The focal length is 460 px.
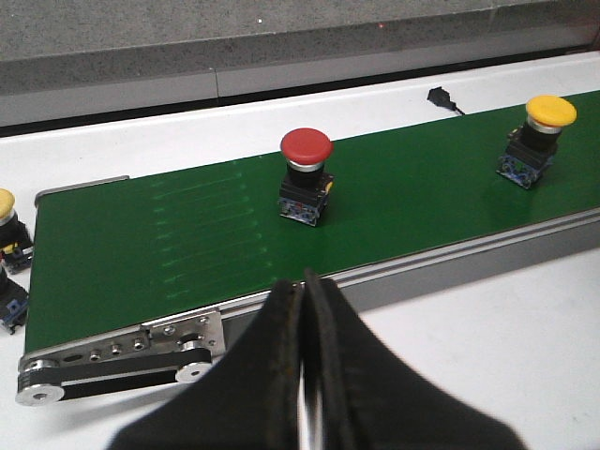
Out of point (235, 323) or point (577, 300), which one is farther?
point (577, 300)

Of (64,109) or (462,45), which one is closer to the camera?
(64,109)

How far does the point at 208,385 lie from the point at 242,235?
305mm

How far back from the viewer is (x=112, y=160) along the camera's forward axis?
20.77 inches

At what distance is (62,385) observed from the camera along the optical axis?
0.297m

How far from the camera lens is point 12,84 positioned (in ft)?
1.683

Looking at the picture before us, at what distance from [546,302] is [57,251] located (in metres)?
0.416

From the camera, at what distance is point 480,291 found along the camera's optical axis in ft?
1.391

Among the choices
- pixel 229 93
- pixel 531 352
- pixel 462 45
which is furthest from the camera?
pixel 462 45

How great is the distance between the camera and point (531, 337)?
0.394m

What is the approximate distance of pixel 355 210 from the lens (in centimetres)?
39.5

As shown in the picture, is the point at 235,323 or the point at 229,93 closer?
the point at 235,323

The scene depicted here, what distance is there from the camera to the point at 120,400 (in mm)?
352

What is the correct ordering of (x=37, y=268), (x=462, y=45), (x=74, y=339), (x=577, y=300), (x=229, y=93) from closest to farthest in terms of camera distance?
(x=74, y=339), (x=37, y=268), (x=577, y=300), (x=229, y=93), (x=462, y=45)

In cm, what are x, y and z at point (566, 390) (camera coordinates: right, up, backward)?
(20.8, -14.6, -36.3)

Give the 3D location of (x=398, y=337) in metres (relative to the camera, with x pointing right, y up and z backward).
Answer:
(0.083, -0.114, -0.393)

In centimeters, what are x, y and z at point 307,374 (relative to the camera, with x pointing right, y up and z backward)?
(0.2, -4.2, -11.4)

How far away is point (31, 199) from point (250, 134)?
0.248 meters

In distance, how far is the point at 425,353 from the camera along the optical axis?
0.383 metres

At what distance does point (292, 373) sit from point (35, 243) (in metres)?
0.352

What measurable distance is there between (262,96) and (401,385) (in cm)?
57.7

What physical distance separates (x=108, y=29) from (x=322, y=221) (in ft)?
1.166

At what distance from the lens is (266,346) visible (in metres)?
0.084
